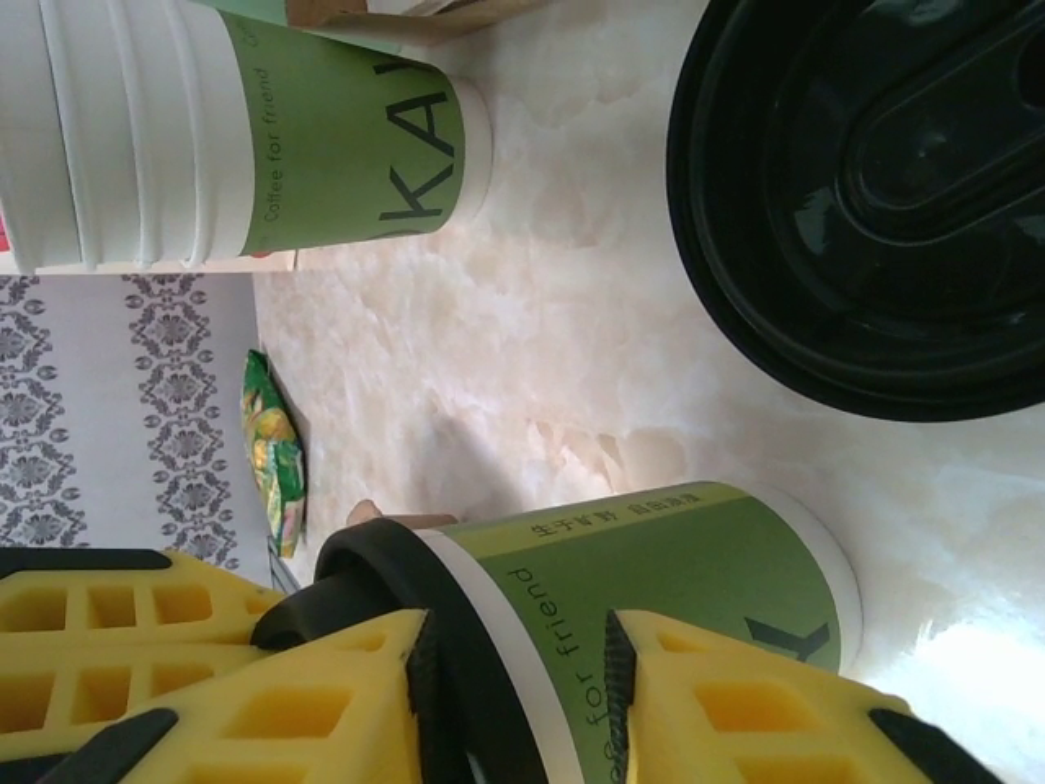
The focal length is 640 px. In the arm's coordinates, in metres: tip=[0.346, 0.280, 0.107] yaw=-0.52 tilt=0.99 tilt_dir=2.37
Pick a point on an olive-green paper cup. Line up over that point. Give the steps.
Olive-green paper cup: pixel (653, 565)
Going straight down, the gripper lands at: (878, 492)
Offset right in the picture ~ -0.013 m
Offset up in the picture ~ -0.006 m
Picture right, in the arm's axes = (cos(yaw), sin(yaw)) = (cos(-0.52), sin(-0.52)) = (0.868, -0.497)
Picture up, in the arm's axes = (-sin(yaw), cos(yaw)) = (0.497, 0.868)
Move = offset right * picture right + offset up * picture up = -0.013 * (0.868, -0.497) + (-0.006) * (0.497, 0.868) = (-0.014, 0.001) m
New position = tip + move = (0.346, 0.280) + (-0.014, 0.001) = (0.332, 0.281) m
Distance to move = sqrt((-0.014)**2 + 0.001**2) = 0.014 m
Already lined up (within 0.02 m)? 0.014 < 0.02, so yes
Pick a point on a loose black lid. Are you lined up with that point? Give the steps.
Loose black lid: pixel (866, 196)
Going straight down, the gripper lands at: (878, 492)
Offset right in the picture ~ 0.000 m
Offset up in the picture ~ 0.064 m
Picture right, in the arm's axes = (cos(yaw), sin(yaw)) = (cos(-0.52), sin(-0.52)) = (0.868, -0.497)
Picture up, in the arm's axes = (-sin(yaw), cos(yaw)) = (0.497, 0.868)
Move = offset right * picture right + offset up * picture up = 0.000 * (0.868, -0.497) + 0.064 * (0.497, 0.868) = (0.032, 0.056) m
New position = tip + move = (0.346, 0.280) + (0.032, 0.056) = (0.378, 0.336) m
Distance to move = sqrt(0.032**2 + 0.056**2) = 0.064 m
Lined up (within 0.02 m)? 0.064 >= 0.02, so no
